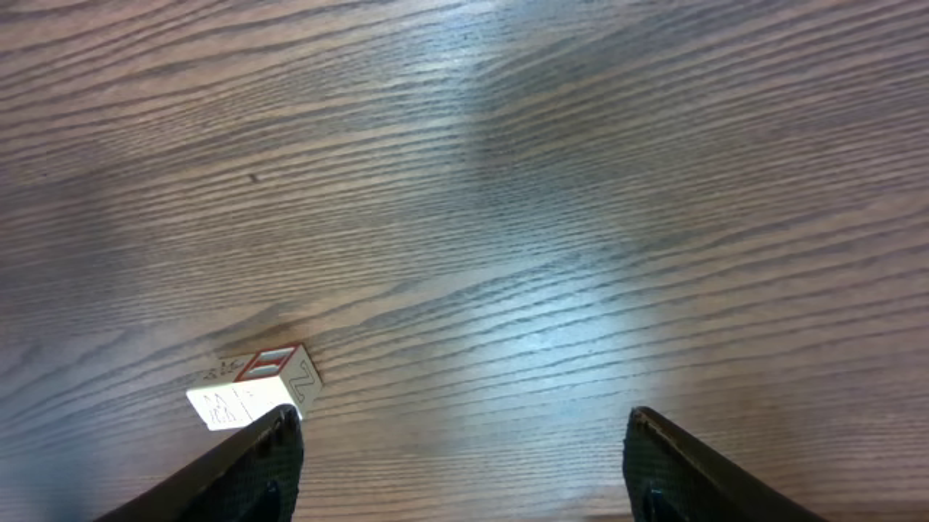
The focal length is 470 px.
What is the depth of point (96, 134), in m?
0.227
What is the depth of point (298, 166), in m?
0.219
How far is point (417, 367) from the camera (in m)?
0.262
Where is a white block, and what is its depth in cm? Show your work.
Location: (266, 379)
Opposite edges: (191, 402), (317, 377)
Apparent size = √((317 - 191)² + (402 - 377)²) = 128 px
Real size ≈ 6.9 cm
Depth = focal length × real size / apparent size = 470 × 6.9 / 128 = 25.3 cm
